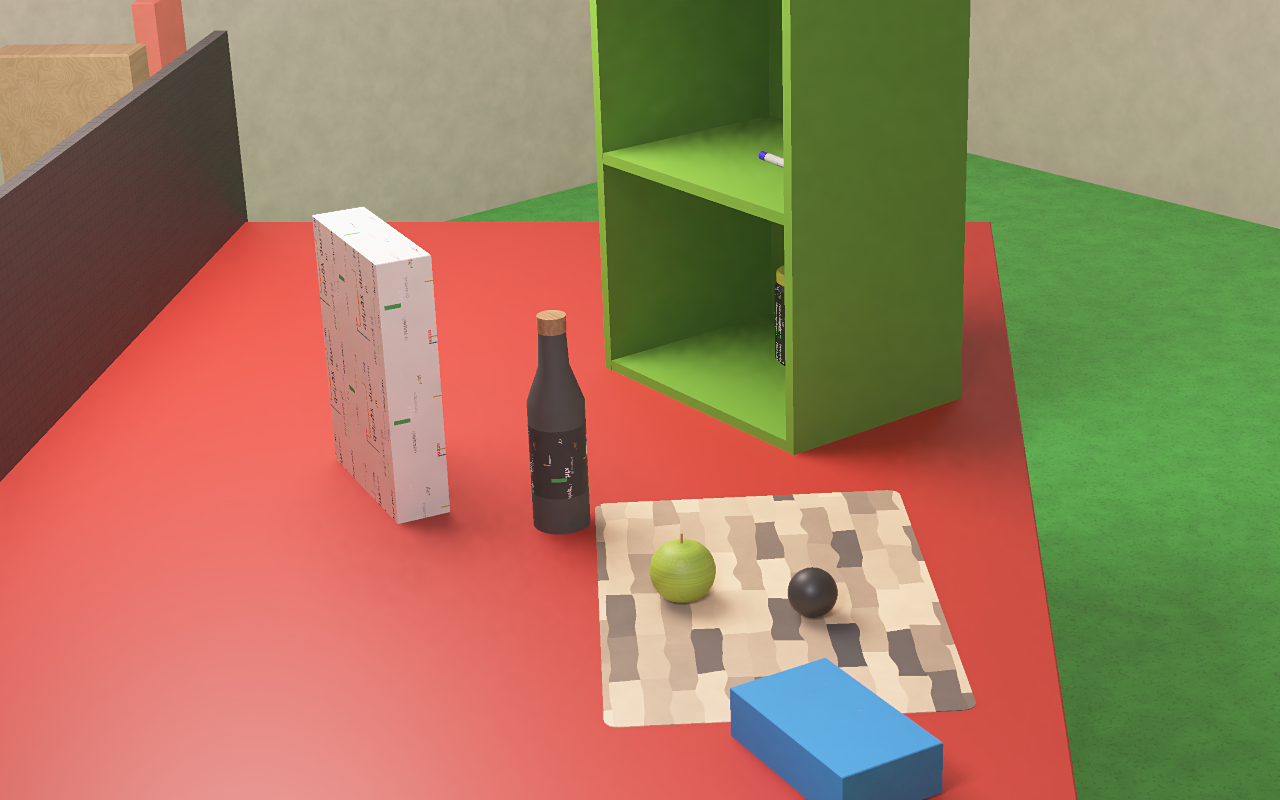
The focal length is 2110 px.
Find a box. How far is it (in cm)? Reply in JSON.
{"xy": [382, 362], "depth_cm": 216.1}
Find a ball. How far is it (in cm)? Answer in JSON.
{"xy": [812, 592], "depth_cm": 197.1}
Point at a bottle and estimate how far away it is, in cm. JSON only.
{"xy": [557, 434], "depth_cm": 214.6}
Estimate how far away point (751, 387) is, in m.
2.517
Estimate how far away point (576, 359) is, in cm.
266.2
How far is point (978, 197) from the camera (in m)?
5.755
